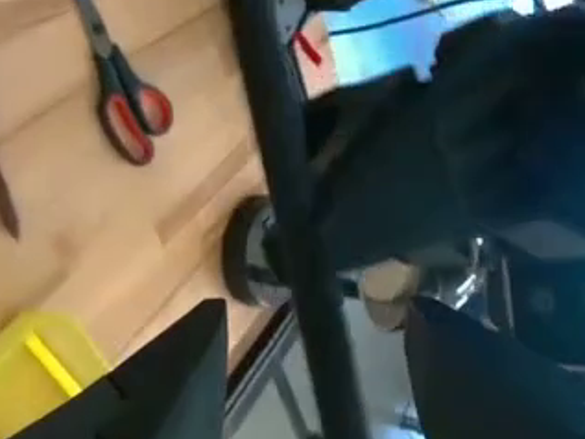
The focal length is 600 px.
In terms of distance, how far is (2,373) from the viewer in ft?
1.401

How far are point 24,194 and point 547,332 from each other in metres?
0.374

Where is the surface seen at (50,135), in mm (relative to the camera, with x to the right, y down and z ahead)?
(-184, -64, 453)

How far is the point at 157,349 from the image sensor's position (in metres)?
0.081

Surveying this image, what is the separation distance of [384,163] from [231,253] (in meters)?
0.508

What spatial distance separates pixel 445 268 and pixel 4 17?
365mm

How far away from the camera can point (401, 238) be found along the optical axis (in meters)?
0.136

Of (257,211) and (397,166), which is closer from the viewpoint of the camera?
(397,166)

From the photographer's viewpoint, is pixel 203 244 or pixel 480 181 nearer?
pixel 480 181

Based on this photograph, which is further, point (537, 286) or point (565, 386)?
point (537, 286)

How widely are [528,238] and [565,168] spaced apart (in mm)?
18

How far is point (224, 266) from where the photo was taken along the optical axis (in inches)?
25.17

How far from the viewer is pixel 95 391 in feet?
0.224

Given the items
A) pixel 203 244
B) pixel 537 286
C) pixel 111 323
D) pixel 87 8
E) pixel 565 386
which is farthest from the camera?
pixel 203 244

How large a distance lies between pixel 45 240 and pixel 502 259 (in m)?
0.362

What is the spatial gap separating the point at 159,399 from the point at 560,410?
0.045 metres

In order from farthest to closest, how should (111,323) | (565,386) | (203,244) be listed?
(203,244) → (111,323) → (565,386)

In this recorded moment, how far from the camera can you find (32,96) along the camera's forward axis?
438mm

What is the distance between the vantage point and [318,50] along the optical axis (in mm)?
758

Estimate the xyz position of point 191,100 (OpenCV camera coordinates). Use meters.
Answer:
(-0.099, -0.115, 0.582)

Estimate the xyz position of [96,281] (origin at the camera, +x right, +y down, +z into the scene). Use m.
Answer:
(-0.164, 0.052, 0.499)

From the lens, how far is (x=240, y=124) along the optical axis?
652 millimetres

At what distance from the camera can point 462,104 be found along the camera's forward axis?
0.439ft
